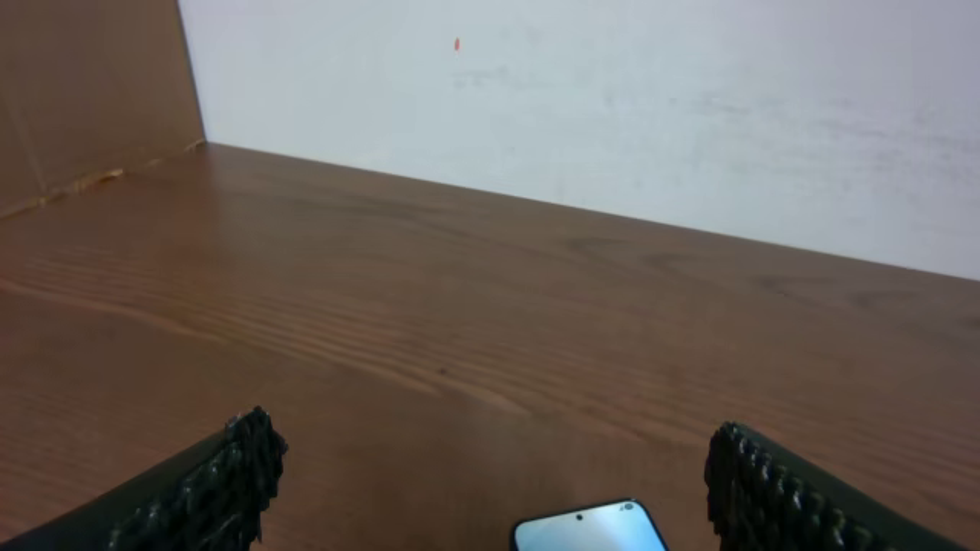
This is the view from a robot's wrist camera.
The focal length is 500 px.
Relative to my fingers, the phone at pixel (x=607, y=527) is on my right.
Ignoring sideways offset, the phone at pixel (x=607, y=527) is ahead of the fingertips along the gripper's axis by 10 centimeters.
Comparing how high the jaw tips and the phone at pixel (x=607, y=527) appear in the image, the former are higher.
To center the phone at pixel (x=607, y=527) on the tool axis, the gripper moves 6 centimeters to the right and 15 centimeters down.
